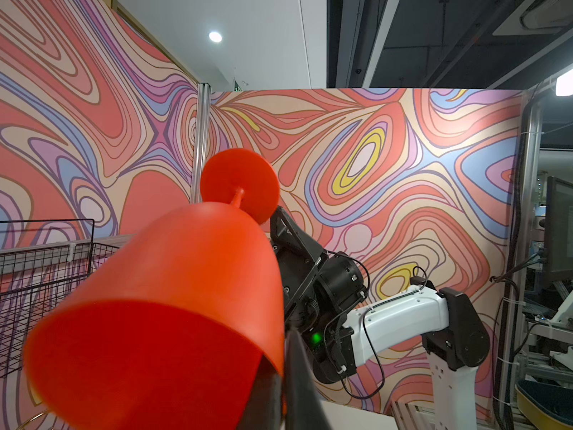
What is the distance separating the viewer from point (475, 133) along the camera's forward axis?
0.75 metres

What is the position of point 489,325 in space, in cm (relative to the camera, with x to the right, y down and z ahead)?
(60.8, 31.2, 75.6)

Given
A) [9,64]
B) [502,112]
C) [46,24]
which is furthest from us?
[502,112]

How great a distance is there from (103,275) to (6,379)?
22.76 inches

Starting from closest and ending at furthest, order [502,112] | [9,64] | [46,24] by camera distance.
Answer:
[9,64] → [46,24] → [502,112]

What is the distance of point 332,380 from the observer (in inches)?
12.88

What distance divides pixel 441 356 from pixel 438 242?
410 millimetres

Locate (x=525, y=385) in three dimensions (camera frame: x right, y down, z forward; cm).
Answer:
(79.7, 53.4, 84.9)

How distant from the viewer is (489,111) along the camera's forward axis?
29.14 inches

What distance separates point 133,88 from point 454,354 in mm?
872

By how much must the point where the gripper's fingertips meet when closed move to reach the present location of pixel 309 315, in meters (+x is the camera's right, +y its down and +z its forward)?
(0.034, 0.072, 0.219)

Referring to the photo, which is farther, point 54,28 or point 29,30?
point 54,28

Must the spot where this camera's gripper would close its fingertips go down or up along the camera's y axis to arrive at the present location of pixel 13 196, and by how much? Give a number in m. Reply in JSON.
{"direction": "up", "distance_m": 0.078}

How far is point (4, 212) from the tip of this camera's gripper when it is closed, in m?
0.53

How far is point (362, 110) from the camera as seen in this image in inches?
30.75

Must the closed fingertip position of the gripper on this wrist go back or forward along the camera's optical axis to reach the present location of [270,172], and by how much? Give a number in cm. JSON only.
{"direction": "forward", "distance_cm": 6.8}

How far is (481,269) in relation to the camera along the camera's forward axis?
753 millimetres

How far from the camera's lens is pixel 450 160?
0.76 meters

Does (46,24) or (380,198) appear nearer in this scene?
(46,24)

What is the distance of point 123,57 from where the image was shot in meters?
0.56

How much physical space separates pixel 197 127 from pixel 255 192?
2.664ft

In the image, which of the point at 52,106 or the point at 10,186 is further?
the point at 52,106

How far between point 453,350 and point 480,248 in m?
0.47

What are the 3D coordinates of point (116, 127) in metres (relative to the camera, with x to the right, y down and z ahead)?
(-0.412, -0.198, 0.556)

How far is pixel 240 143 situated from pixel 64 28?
1.652 ft

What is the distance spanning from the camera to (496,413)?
2.431ft

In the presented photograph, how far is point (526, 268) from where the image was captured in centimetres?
70.3
